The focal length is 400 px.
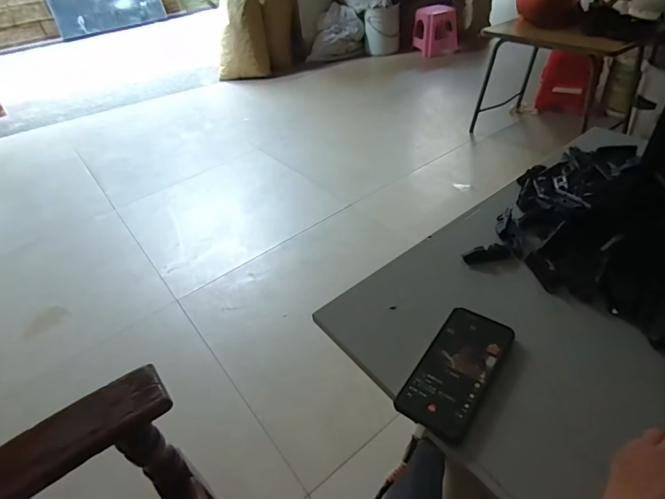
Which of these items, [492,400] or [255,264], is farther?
[255,264]

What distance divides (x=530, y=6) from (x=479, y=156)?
688 mm

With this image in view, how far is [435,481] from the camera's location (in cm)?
72.3

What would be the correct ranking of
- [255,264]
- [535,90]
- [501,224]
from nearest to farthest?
1. [501,224]
2. [255,264]
3. [535,90]

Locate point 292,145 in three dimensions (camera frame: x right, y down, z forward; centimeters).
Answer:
(-22.1, -58.1, 223.1)

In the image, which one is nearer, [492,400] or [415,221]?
[492,400]

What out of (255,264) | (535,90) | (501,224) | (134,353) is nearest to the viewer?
(501,224)

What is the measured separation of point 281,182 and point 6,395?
1431mm

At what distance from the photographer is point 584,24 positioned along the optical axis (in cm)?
175.4

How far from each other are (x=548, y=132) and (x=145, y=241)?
6.442 feet

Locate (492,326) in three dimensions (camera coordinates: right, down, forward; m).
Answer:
(0.207, 0.100, 0.518)

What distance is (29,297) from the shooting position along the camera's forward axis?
1.73 meters

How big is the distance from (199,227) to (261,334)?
28.57 inches

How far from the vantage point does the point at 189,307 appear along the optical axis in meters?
1.41

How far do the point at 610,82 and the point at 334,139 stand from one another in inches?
60.04

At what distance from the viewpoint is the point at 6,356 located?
5.329 ft

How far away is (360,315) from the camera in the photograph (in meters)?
0.57

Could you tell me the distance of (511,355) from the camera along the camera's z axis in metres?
0.48

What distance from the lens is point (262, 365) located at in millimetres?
1195

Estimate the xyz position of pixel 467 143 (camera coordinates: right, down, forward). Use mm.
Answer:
(722, -569, 2147)

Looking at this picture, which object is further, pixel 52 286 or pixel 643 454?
pixel 52 286

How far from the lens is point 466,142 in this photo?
2.15 meters

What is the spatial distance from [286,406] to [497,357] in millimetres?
755
